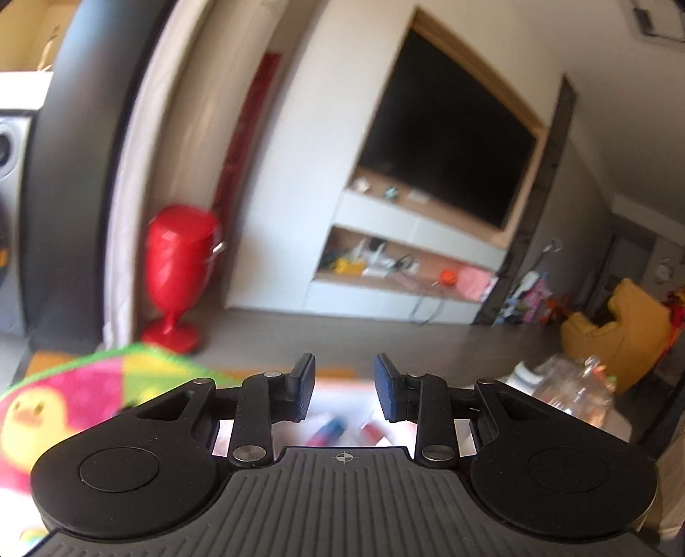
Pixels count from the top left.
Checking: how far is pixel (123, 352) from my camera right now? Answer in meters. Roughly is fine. 0.4 m
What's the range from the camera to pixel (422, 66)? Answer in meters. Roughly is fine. 1.5 m
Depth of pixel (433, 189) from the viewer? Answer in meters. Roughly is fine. 2.0 m
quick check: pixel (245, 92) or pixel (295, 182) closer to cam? pixel (245, 92)
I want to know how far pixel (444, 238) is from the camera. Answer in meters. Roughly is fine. 2.2 m
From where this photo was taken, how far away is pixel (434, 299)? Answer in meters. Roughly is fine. 2.3 m
